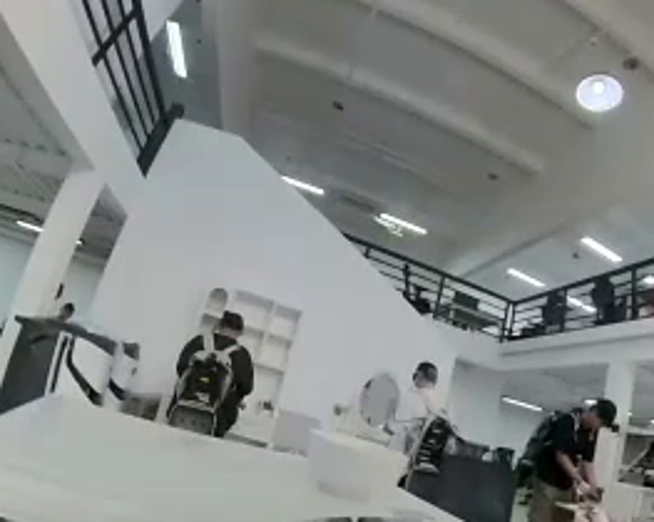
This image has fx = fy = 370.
Compute the depth of pixel (339, 416) in camera coordinates.
358 cm or so.
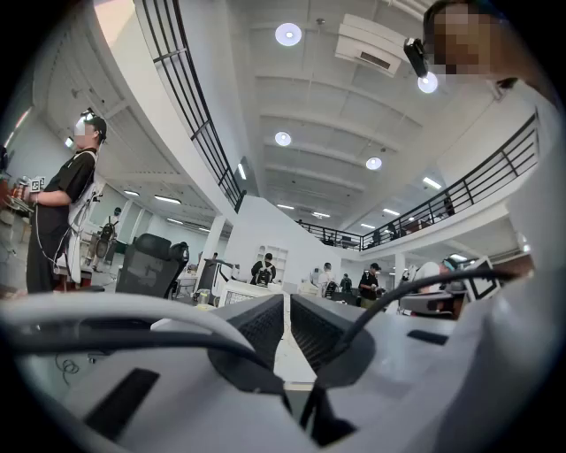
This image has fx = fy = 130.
Compute the depth of pixel (292, 285) in camera coordinates.
397 cm or so.
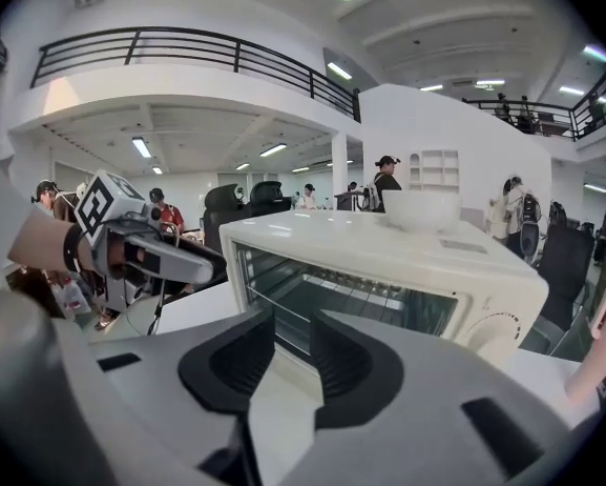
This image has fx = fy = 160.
Compute the depth of pixel (341, 268) in camera coordinates.
15 cm or so.
